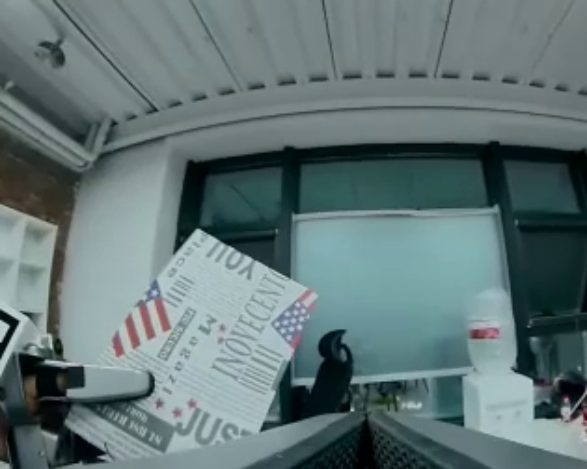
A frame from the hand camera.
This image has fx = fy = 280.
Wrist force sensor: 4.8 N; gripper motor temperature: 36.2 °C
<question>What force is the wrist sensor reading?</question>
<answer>4.8 N</answer>
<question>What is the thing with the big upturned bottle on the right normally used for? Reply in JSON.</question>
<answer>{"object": "water dispenser", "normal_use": "serving drinking water"}</answer>
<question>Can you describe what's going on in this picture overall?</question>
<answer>This is an indoor room seen from a low angle, with a ribbed pale ceiling, dark-framed windows and a bit of brick wall on the left. A flat, square-looking item covered in newspaper-style print and flag patterns is tilted up on the left, next to a gripper-like metal arm. A water dispenser stands on the right.</answer>
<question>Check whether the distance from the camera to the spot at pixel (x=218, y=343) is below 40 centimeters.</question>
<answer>yes</answer>
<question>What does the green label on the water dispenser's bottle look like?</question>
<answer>The label on the bottle is red and white, not green.</answer>
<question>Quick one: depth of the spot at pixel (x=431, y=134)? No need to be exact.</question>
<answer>194 centimeters</answer>
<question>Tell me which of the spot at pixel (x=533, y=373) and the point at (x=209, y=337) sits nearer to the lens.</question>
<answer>the point at (x=209, y=337)</answer>
